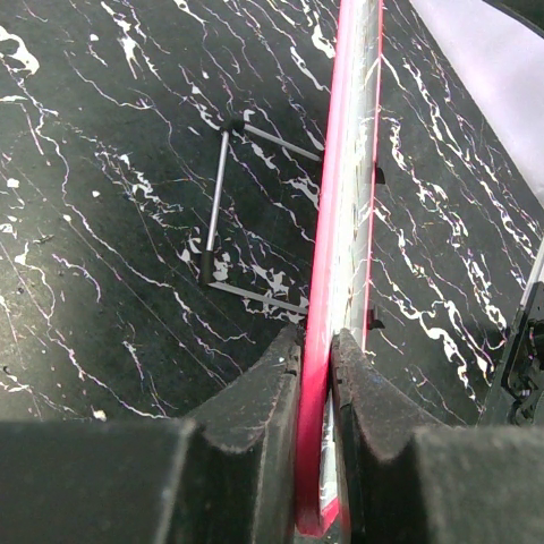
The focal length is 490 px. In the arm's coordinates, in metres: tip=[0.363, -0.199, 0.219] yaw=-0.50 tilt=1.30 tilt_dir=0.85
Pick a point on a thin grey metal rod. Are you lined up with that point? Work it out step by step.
Thin grey metal rod: pixel (219, 184)
Going straight down, the gripper lands at: (105, 392)
Offset right in the image ≈ 0.063 m
Offset up in the image ≈ 0.168 m
Image right, in the arm's axes = (cos(yaw), sin(yaw)) = (cos(-0.50), sin(-0.50)) = (0.878, -0.479)
Image up, in the arm's axes = (-sin(yaw), cos(yaw)) = (0.479, 0.878)
Move = offset right * image right + offset up * image up = 0.063 * (0.878, -0.479) + 0.168 * (0.479, 0.878) = (0.136, 0.117) m
Goal = tip + move = (0.363, -0.199) + (0.136, 0.117) = (0.499, -0.082) m
Distance to move = sqrt(0.136^2 + 0.117^2) = 0.179 m
Lined up (within 0.02 m)? 0.179 >= 0.02, so no
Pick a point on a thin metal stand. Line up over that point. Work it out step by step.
Thin metal stand: pixel (239, 127)
Going straight down, the gripper lands at: (105, 392)
Offset right in the image ≈ 0.076 m
Offset up in the image ≈ 0.227 m
Image right, in the arm's axes = (cos(yaw), sin(yaw)) = (cos(-0.50), sin(-0.50)) = (0.878, -0.479)
Image up, in the arm's axes = (-sin(yaw), cos(yaw)) = (0.479, 0.878)
Move = offset right * image right + offset up * image up = 0.076 * (0.878, -0.479) + 0.227 * (0.479, 0.878) = (0.175, 0.163) m
Goal = tip + move = (0.363, -0.199) + (0.175, 0.163) = (0.538, -0.036) m
Distance to move = sqrt(0.175^2 + 0.163^2) = 0.239 m
Already lined up (within 0.02 m)? 0.239 >= 0.02, so no
